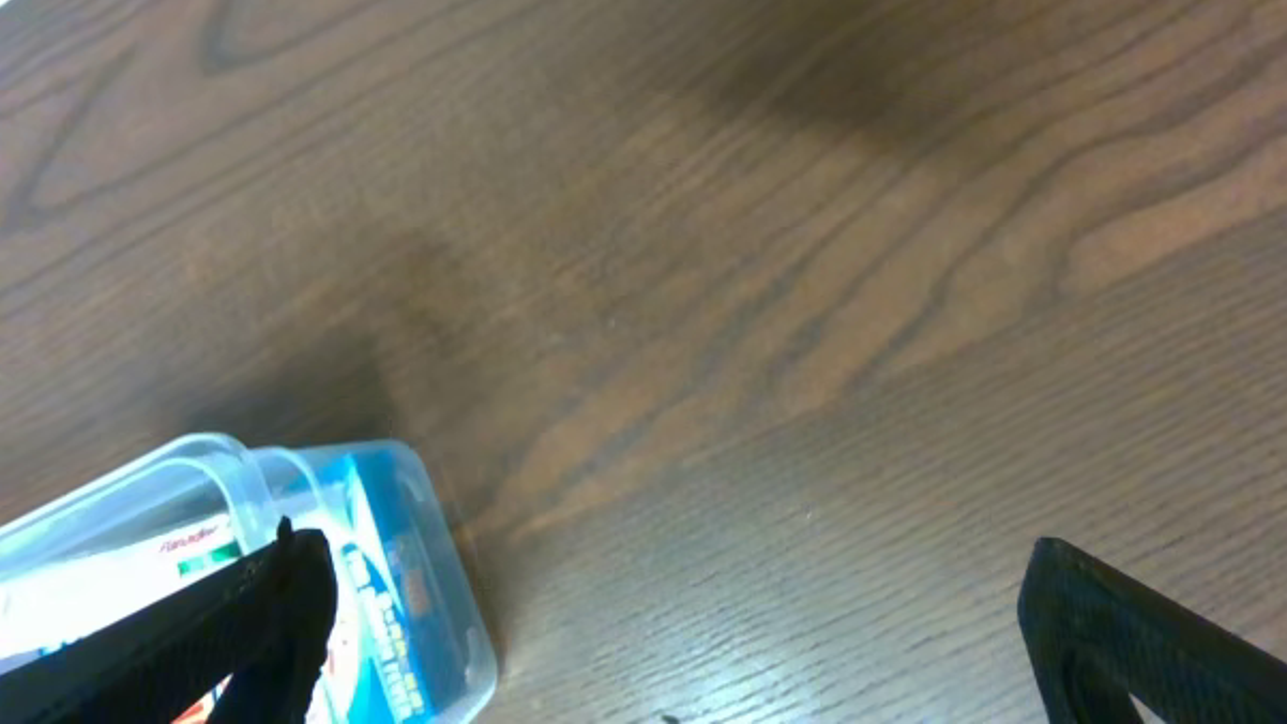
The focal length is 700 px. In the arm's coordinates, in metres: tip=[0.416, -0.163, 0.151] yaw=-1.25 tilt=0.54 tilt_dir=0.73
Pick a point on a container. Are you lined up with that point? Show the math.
Container: at (67, 581)
Going straight down, the gripper lands at: (783, 459)
Offset right in the image ≈ -0.215 m
Offset up in the image ≈ -0.036 m
Image right, in the arm's axes = (cos(yaw), sin(yaw)) = (cos(-1.25), sin(-1.25)) = (0.315, -0.949)
Image up, in the arm's axes = (-sin(yaw), cos(yaw)) = (0.949, 0.315)
Move = offset right × image right + offset up × image up = -0.215 × (0.315, -0.949) + (-0.036) × (0.949, 0.315) = (-0.102, 0.193) m
Target = tip + move = (0.416, -0.163) + (-0.102, 0.193) = (0.314, 0.030) m
Length of the move = √((-0.102)² + 0.193²) = 0.218 m
Lined up (within 0.02 m)? 0.218 ≥ 0.02, so no
